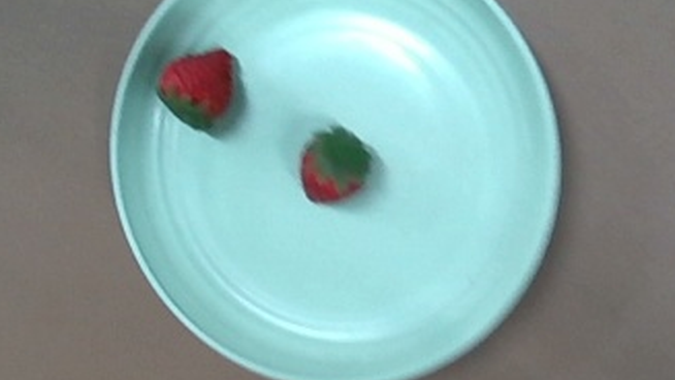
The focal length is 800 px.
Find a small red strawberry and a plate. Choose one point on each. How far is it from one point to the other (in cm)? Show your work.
Small red strawberry: at (337, 162), depth ≈ 34.0 cm
Plate: at (356, 29), depth ≈ 35.0 cm
Offset across the image ≈ 6.0 cm
Depth offset = 35.0 - 34.0 = 1.0 cm
Distance = √(offset across the image² + depth offset²) = √(6.0² + 1.0²) = 6.1 cm
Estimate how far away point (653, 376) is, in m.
0.362
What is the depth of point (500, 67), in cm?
33.2
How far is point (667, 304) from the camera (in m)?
0.354
